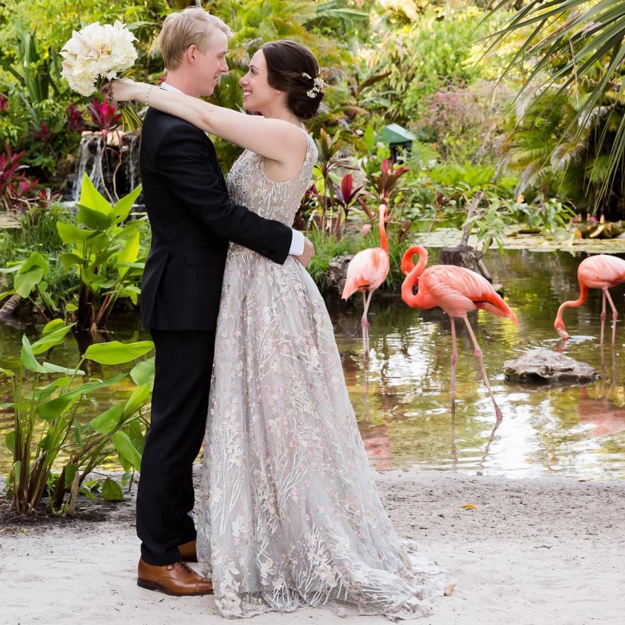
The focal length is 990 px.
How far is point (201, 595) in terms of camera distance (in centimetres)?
325

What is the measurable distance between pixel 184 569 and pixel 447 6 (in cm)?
2161

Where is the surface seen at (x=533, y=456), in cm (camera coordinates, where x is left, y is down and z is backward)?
(-121, 79, -546)

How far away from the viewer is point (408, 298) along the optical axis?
24.7 ft

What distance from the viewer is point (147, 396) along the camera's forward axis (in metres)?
3.96

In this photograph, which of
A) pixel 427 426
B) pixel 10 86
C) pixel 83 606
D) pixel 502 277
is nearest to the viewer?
pixel 83 606

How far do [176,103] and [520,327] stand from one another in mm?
6071

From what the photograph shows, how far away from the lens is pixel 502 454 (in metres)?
5.50

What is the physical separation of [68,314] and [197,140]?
6361 millimetres

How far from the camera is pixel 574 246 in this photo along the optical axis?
526 inches

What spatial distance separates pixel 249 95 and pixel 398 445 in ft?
9.67

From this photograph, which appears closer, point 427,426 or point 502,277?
point 427,426

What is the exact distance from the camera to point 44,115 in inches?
784

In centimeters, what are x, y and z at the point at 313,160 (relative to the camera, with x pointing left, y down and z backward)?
(0, -51, -332)

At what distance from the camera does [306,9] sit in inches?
584

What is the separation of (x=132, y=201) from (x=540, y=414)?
2.91 meters

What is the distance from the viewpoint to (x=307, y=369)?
10.7 feet

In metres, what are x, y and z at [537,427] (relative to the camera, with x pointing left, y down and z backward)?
(-1.36, 0.69, -5.99)

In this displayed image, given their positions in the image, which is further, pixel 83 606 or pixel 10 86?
pixel 10 86

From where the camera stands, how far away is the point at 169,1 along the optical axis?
1816cm

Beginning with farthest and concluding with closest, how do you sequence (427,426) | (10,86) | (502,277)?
1. (10,86)
2. (502,277)
3. (427,426)

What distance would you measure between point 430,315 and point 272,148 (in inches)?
265

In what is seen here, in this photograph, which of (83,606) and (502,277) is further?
(502,277)
